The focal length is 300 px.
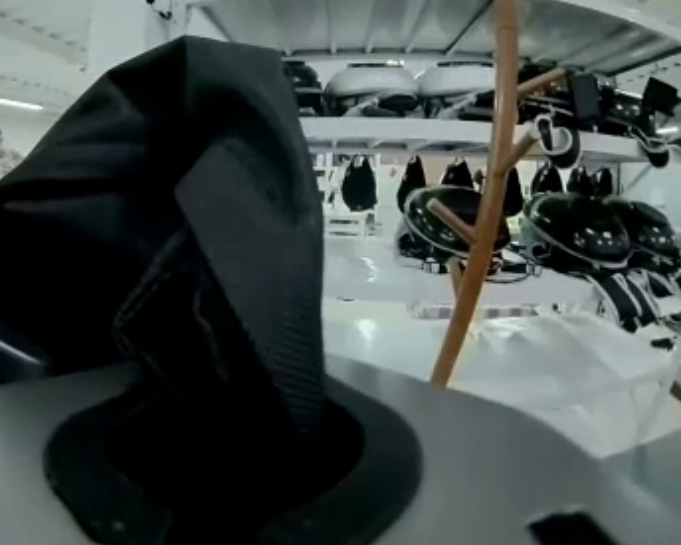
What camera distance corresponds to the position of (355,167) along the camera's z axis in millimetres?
1304

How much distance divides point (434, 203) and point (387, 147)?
2.975ft

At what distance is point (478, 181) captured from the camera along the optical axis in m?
1.362

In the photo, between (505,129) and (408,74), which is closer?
(505,129)

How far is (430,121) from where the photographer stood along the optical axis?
704 millimetres

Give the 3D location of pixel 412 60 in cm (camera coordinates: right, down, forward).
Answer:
(37.8, -90.9, 115.4)

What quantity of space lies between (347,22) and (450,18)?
36.7 cm

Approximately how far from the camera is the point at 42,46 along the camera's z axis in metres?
1.483

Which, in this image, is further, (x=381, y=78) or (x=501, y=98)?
(x=381, y=78)

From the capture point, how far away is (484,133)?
718 millimetres

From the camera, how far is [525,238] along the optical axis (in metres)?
1.096

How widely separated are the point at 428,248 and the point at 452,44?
862 millimetres

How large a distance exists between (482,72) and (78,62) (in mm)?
4111

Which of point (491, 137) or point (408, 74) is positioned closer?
point (491, 137)

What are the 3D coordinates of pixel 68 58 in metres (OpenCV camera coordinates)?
(-2.993, -2.321, 1.864)

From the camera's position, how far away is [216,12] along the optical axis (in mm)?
674

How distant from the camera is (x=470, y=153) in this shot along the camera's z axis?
1257 millimetres
